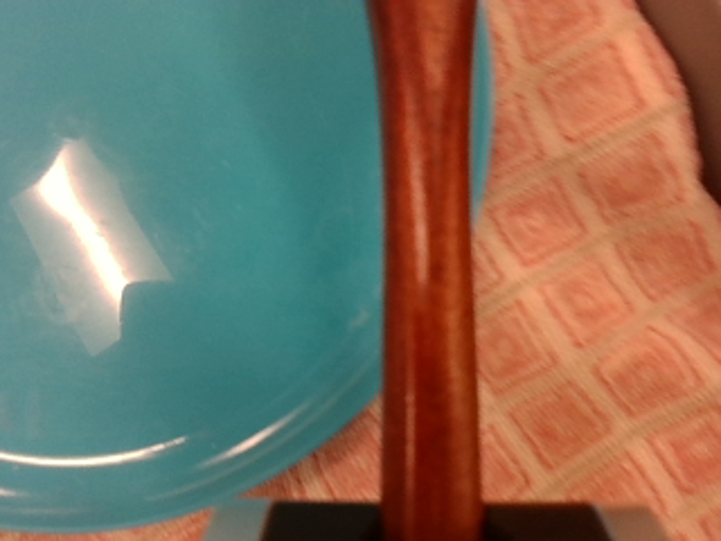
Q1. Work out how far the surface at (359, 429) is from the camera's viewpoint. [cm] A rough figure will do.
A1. Approximately 15 cm.

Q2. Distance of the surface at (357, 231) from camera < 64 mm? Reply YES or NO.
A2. NO.

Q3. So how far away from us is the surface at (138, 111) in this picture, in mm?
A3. Approximately 147 mm.

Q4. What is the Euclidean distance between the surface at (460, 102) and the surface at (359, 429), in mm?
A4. Approximately 90 mm.

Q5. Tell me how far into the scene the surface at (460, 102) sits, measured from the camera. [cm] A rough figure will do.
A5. Approximately 8 cm.

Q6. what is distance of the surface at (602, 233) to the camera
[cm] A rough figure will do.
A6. Approximately 16 cm.

